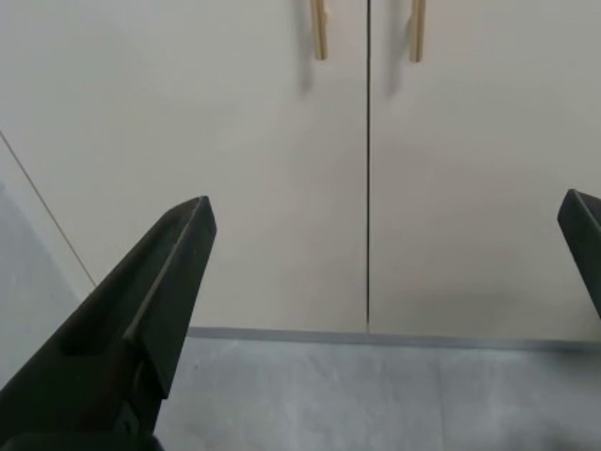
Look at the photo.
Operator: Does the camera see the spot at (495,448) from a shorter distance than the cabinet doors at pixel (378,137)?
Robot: No.
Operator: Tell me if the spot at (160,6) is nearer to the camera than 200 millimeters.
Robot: No.
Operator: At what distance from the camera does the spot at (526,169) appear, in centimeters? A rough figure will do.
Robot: 44 centimeters.
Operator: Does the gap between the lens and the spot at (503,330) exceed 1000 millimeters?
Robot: No.
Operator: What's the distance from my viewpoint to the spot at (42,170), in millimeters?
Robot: 539 millimeters.
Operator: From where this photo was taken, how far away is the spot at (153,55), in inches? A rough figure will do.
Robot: 17 inches.
